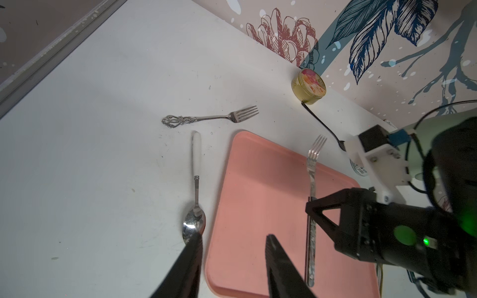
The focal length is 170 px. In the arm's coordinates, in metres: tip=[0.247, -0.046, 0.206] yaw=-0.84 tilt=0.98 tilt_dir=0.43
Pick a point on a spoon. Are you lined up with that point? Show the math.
Spoon: at (194, 221)
Spot straight below the gripper: (184, 233)
Offset right in the picture ≈ 0.013 m
Offset up in the picture ≈ 0.016 m
Picture right, in the arm's axes = (cos(yaw), sin(yaw)) = (cos(-0.84), sin(-0.84)) = (0.667, -0.745)
Picture up, in the arm's axes = (-sin(yaw), cos(yaw)) = (0.745, 0.667)
Move = offset right * picture right + offset up * picture up = 0.013 * (0.667, -0.745) + 0.016 * (0.745, 0.667) = (0.021, 0.001) m
Target = tip + move = (0.247, -0.046) + (0.021, 0.001) = (0.268, -0.045) m
Length of the move = sqrt(0.021^2 + 0.001^2) = 0.021 m
Lined up (within 0.02 m)? 0.021 >= 0.02, so no
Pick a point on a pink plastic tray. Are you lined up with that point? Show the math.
Pink plastic tray: at (265, 188)
Spot straight below the gripper: (184, 233)
Offset right in the picture ≈ 0.151 m
Offset up in the picture ≈ 0.076 m
Picture right, in the arm's axes = (cos(yaw), sin(yaw)) = (cos(-0.84), sin(-0.84)) = (0.667, -0.745)
Picture up, in the arm's axes = (-sin(yaw), cos(yaw)) = (0.745, 0.667)
Move = offset right * picture right + offset up * picture up = 0.151 * (0.667, -0.745) + 0.076 * (0.745, 0.667) = (0.157, -0.062) m
Target = tip + move = (0.247, -0.046) + (0.157, -0.062) = (0.404, -0.108) m
Length of the move = sqrt(0.157^2 + (-0.062)^2) = 0.169 m
Lined up (within 0.02 m)? 0.169 >= 0.02, so no
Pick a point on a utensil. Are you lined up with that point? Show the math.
Utensil: at (244, 114)
Spot straight below the gripper: (184, 233)
Offset right in the picture ≈ 0.107 m
Offset up in the picture ≈ 0.237 m
Picture right, in the arm's axes = (cos(yaw), sin(yaw)) = (cos(-0.84), sin(-0.84)) = (0.667, -0.745)
Picture up, in the arm's axes = (-sin(yaw), cos(yaw)) = (0.745, 0.667)
Move = offset right * picture right + offset up * picture up = 0.107 * (0.667, -0.745) + 0.237 * (0.745, 0.667) = (0.248, 0.078) m
Target = tip + move = (0.247, -0.046) + (0.248, 0.078) = (0.495, 0.032) m
Length of the move = sqrt(0.248^2 + 0.078^2) = 0.260 m
Lined up (within 0.02 m)? 0.260 >= 0.02, so no
